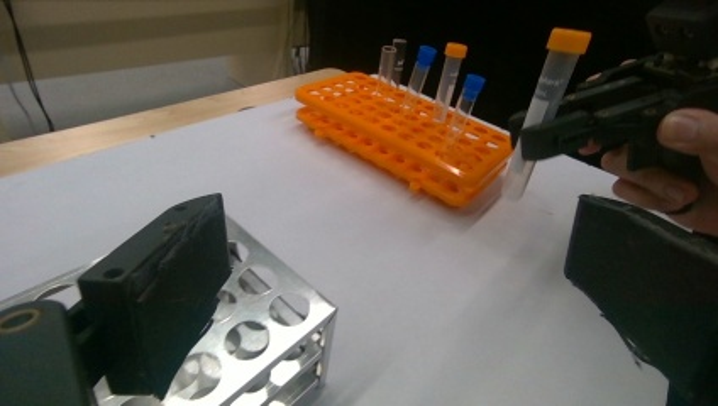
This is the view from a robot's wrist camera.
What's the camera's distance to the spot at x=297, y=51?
72 in

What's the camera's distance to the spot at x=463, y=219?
14 in

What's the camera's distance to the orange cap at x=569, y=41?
8 in

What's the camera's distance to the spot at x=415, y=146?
14 in

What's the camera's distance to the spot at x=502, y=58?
42 in

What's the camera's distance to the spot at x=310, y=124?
17 in

